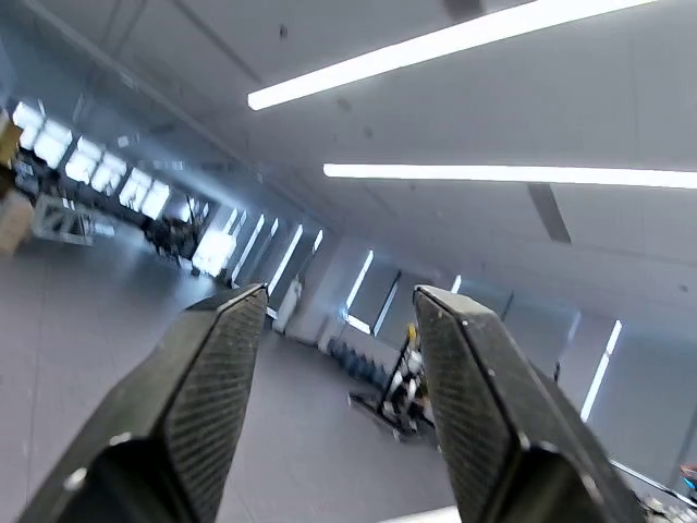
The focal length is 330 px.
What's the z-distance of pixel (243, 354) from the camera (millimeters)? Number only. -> 82
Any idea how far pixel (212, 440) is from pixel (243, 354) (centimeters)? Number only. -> 2.2
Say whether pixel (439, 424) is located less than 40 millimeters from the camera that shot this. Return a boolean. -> False
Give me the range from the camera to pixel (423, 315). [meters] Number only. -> 0.089
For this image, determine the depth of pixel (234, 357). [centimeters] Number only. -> 7.7
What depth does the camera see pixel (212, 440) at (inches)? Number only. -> 2.6
